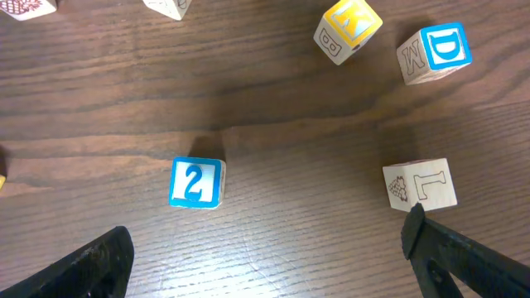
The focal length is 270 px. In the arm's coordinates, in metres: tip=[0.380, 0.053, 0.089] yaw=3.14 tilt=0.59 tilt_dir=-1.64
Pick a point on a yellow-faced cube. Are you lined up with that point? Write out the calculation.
Yellow-faced cube: pixel (350, 21)
Spot straight below the gripper: (256, 218)
Gap right in the picture ≈ 0.062 m
Gap up in the picture ≈ 0.132 m
Picture right, in the arm's axes = (cos(yaw), sin(yaw)) = (cos(3.14), sin(3.14)) = (-1.000, 0.002)
Picture up, in the arm's axes = (-sin(yaw), cos(yaw)) = (-0.002, -1.000)
Move = gap right × picture right + gap up × picture up = 0.062 × (-1.000, 0.002) + 0.132 × (-0.002, -1.000) = (-0.062, -0.132) m
New position = tip + move = (0.380, 0.053) + (-0.062, -0.132) = (0.318, -0.079) m
Length of the move = √((-0.062)² + (-0.132)²) = 0.146 m
Lined up (within 0.02 m)? 0.146 ≥ 0.02, so no
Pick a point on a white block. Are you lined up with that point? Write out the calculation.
White block: pixel (418, 181)
Spot straight below the gripper: (256, 218)
Gap right in the picture ≈ 0.102 m
Gap up in the picture ≈ 0.026 m
Picture right, in the arm's axes = (cos(yaw), sin(yaw)) = (cos(3.14), sin(3.14)) = (-1.000, 0.002)
Picture up, in the arm's axes = (-sin(yaw), cos(yaw)) = (-0.002, -1.000)
Move = gap right × picture right + gap up × picture up = 0.102 × (-1.000, 0.002) + 0.026 × (-0.002, -1.000) = (-0.102, -0.026) m
New position = tip + move = (0.380, 0.053) + (-0.102, -0.026) = (0.278, 0.027) m
Length of the move = √((-0.102)² + (-0.026)²) = 0.105 m
Lined up (within 0.02 m)? 0.105 ≥ 0.02, so no
